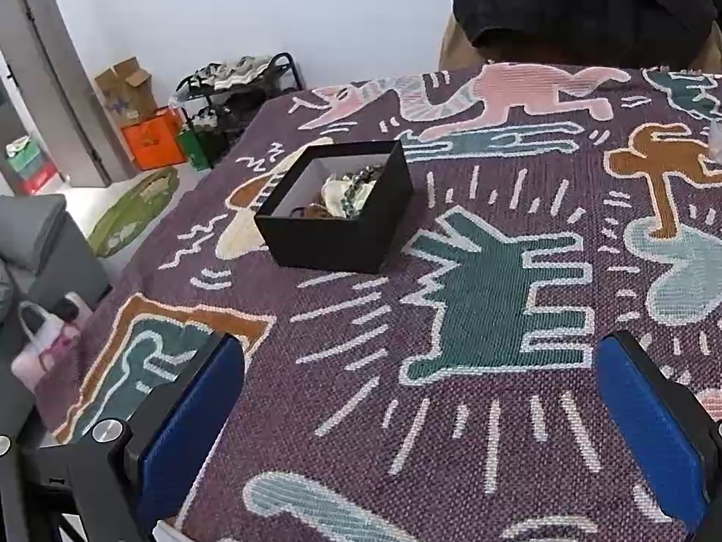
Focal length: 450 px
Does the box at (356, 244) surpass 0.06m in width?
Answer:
yes
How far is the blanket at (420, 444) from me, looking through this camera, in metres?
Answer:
Looks like 0.249m.
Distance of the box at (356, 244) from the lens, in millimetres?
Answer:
Estimated at 357mm.
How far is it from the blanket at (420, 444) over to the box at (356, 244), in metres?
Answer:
0.167m or so.
